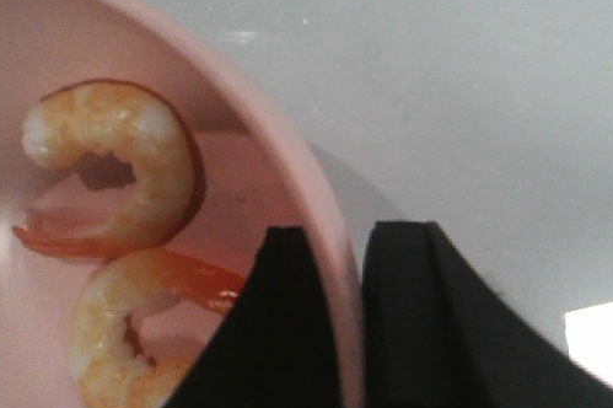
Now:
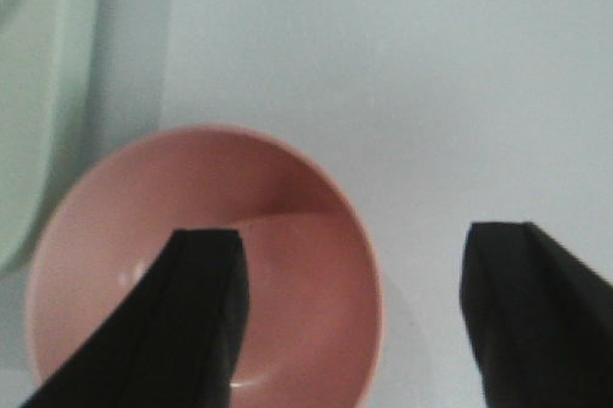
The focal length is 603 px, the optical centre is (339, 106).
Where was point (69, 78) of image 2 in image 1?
out of view
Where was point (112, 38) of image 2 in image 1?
out of view
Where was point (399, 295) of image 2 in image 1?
[487, 237]
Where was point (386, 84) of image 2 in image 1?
out of view
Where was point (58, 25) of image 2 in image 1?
out of view
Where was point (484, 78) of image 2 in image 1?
out of view
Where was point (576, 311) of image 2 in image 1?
on the gripper
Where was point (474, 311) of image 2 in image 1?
on the gripper
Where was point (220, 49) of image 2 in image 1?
out of view
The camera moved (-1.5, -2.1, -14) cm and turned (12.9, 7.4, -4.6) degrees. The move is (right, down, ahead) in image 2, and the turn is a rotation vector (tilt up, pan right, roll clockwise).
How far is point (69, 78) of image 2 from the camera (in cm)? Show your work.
In image 1: out of view, so can't triangulate
Depth ≈ 25.5 cm
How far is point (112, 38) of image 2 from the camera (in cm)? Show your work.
In image 1: out of view, so can't triangulate
Depth ≈ 30.6 cm
